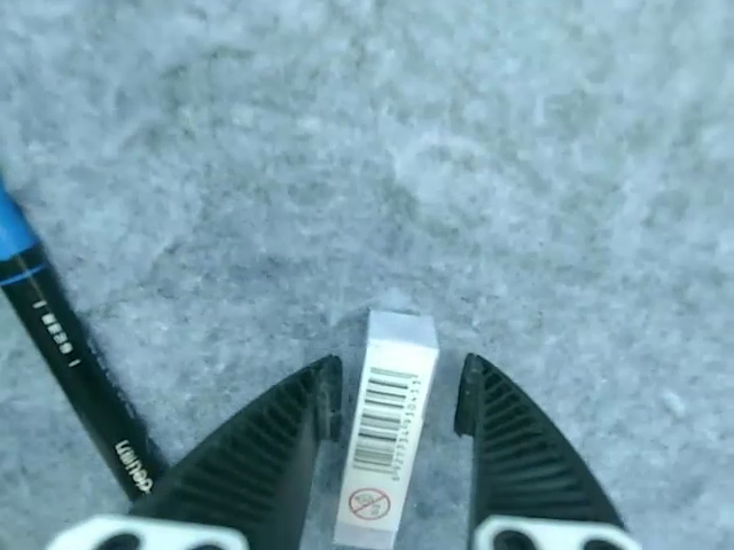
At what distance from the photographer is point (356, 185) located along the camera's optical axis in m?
0.110

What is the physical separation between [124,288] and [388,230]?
0.206 feet

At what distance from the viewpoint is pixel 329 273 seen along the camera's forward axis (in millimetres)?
117

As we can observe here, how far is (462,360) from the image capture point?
0.125 metres

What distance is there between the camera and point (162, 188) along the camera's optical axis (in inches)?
4.38

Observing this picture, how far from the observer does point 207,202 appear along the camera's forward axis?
11.2cm

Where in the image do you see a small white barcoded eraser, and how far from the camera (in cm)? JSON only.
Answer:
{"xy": [389, 440], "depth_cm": 11.6}

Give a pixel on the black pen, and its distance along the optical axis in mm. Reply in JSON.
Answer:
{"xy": [69, 356], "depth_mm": 118}

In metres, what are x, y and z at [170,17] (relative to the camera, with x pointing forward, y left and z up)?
(0.099, 0.040, 0.049)

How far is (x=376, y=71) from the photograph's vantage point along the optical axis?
0.101 meters

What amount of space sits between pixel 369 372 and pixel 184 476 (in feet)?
0.133

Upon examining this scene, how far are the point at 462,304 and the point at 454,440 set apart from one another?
0.127 feet

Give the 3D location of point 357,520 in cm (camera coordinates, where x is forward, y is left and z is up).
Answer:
(12.5, 0.5, -5.9)

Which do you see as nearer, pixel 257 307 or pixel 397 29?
pixel 397 29

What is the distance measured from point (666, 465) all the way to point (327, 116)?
0.121 metres

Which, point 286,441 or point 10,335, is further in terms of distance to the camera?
point 10,335

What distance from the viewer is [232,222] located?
0.373 feet

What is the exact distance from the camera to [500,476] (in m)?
0.088
